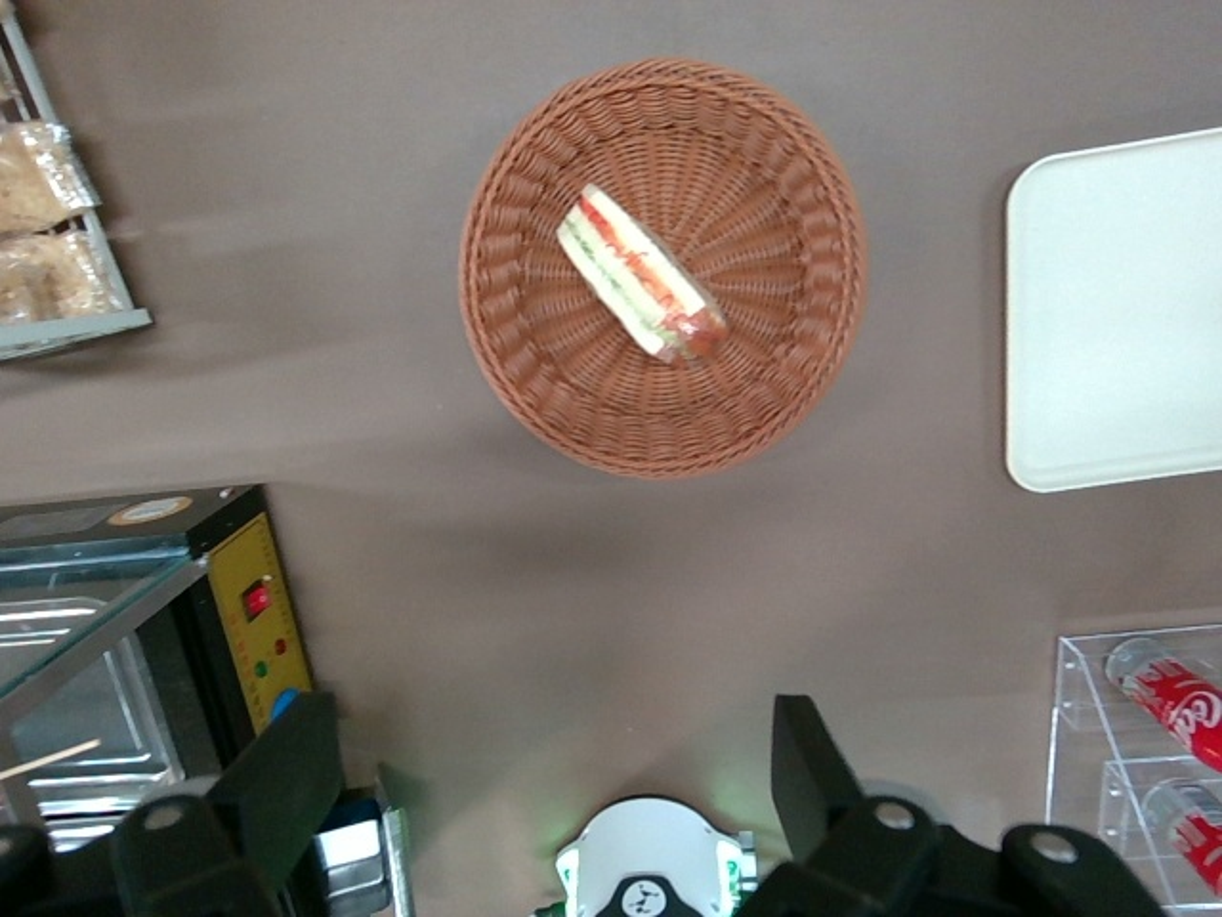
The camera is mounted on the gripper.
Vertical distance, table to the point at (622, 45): 0.0 cm
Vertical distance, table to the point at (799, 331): 2.4 cm
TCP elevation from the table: 46.6 cm
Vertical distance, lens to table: 60.5 cm
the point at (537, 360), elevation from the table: 1.8 cm
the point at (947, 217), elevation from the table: 0.0 cm
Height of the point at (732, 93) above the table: 6.0 cm
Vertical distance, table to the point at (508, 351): 3.7 cm
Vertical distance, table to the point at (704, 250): 2.3 cm
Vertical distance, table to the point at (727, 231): 1.6 cm
